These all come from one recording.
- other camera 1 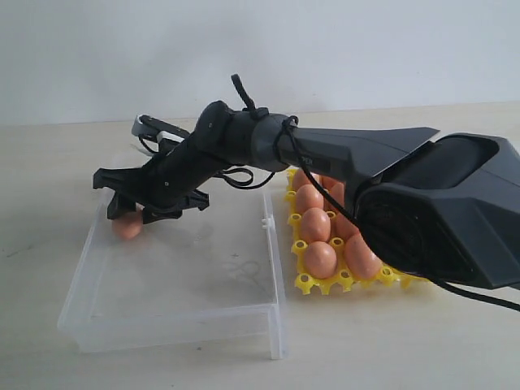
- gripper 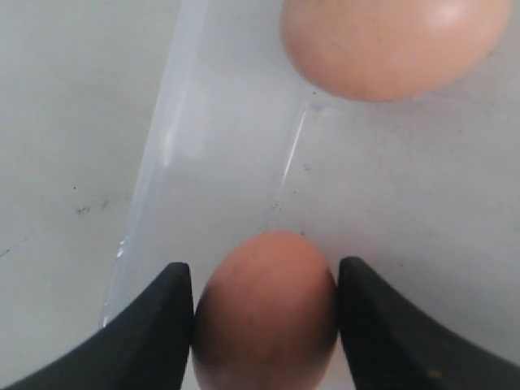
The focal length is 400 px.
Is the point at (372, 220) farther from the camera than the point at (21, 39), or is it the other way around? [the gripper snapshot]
point at (21, 39)

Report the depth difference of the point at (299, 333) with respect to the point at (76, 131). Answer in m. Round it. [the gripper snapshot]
-0.17

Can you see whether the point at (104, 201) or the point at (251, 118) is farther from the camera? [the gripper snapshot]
point at (104, 201)

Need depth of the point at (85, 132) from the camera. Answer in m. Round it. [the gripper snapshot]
0.26

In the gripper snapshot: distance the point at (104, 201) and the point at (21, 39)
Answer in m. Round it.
0.19

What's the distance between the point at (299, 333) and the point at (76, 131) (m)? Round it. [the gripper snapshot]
0.22

